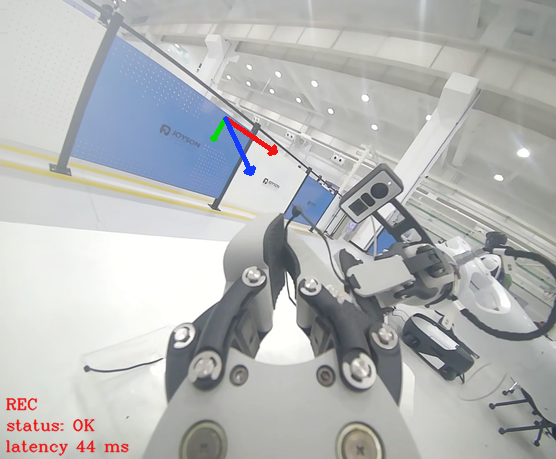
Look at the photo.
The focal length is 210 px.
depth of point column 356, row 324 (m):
0.07
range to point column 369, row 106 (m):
4.69
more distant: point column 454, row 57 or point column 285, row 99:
point column 285, row 99
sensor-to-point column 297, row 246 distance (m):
0.12
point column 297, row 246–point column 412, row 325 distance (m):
3.10
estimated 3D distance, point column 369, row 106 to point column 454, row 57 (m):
1.91
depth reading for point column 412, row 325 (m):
2.51
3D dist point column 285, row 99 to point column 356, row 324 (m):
6.62
